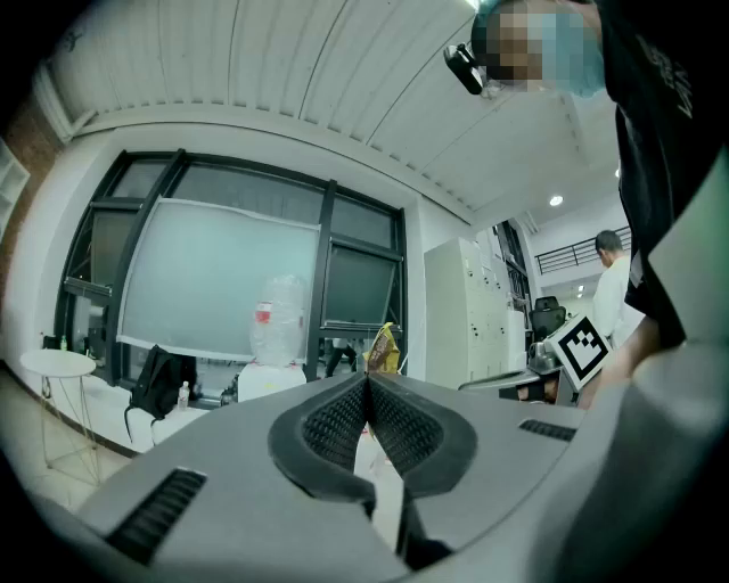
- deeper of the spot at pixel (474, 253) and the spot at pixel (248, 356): spot at pixel (474, 253)
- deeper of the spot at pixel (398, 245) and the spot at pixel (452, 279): spot at pixel (398, 245)
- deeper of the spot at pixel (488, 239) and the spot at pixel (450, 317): spot at pixel (488, 239)
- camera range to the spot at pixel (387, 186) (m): 1.91
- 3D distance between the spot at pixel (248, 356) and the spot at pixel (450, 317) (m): 1.75
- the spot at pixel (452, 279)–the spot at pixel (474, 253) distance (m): 0.41
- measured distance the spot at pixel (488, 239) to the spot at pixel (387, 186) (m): 2.59
